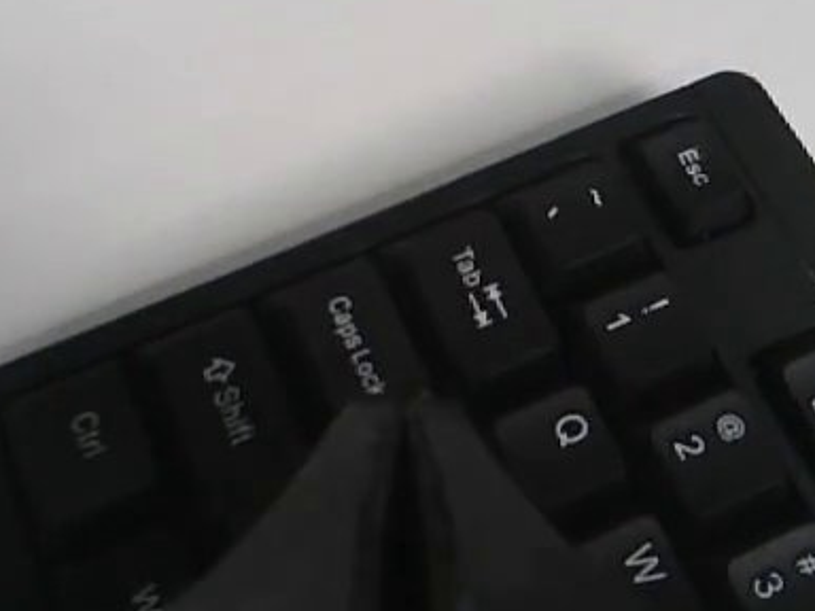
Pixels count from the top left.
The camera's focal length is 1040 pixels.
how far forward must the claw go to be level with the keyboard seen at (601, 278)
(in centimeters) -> 3.8
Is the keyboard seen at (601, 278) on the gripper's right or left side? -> right
